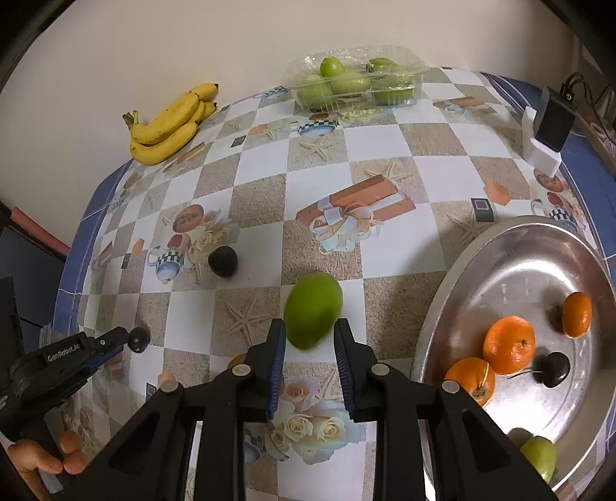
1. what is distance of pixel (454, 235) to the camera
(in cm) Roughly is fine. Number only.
16
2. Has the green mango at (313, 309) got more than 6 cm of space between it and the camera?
yes
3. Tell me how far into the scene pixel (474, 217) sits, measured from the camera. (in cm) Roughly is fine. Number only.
16
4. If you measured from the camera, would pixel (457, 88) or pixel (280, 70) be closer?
pixel (457, 88)
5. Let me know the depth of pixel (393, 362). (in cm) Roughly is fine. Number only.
15
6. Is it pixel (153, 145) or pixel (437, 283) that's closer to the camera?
pixel (437, 283)
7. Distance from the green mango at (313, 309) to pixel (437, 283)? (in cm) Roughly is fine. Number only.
10
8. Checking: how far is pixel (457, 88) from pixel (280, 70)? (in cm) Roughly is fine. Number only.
31
